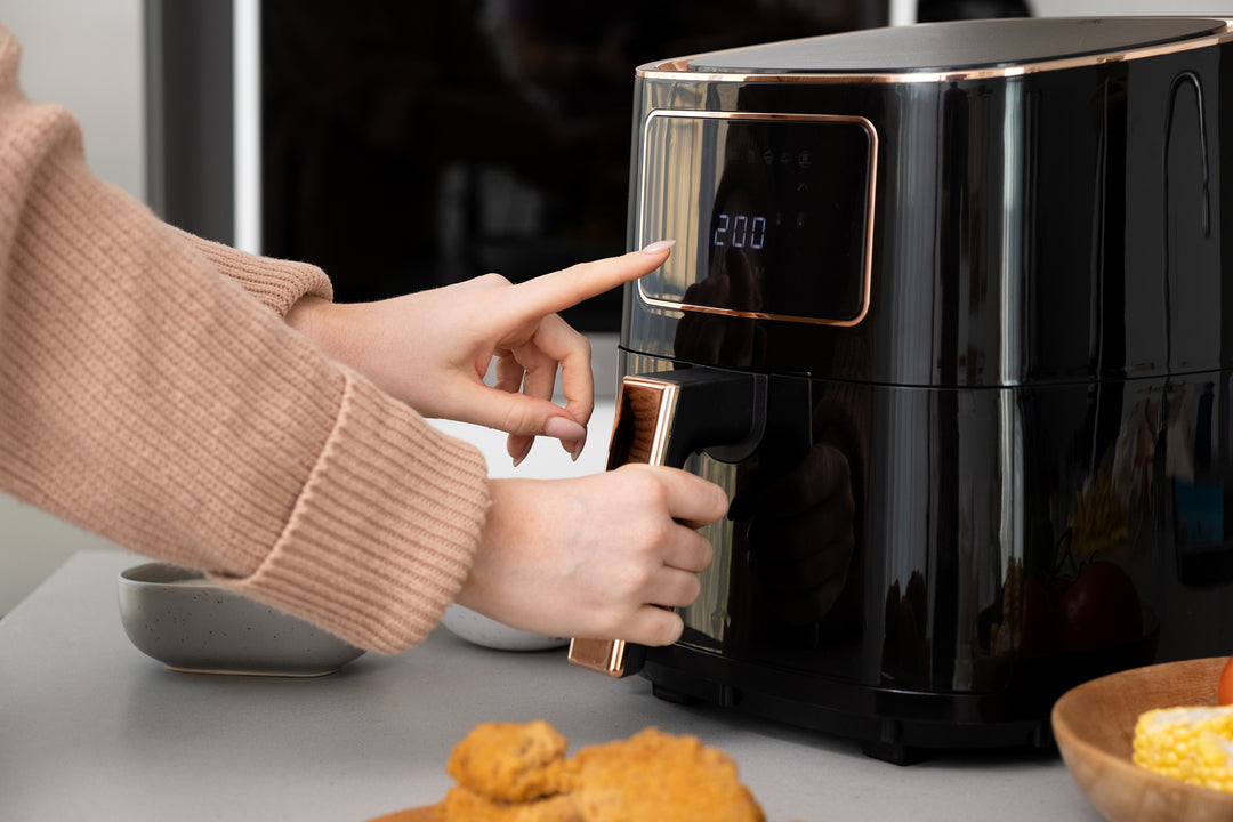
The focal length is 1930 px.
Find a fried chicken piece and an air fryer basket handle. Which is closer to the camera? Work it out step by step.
Fried chicken piece: at (510, 762), depth ~ 72.7 cm
Air fryer basket handle: at (671, 443), depth ~ 84.9 cm
Depths: 72.7 < 84.9
Closer to the camera: fried chicken piece
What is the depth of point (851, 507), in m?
0.854
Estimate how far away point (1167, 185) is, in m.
0.853
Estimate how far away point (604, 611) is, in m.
0.828
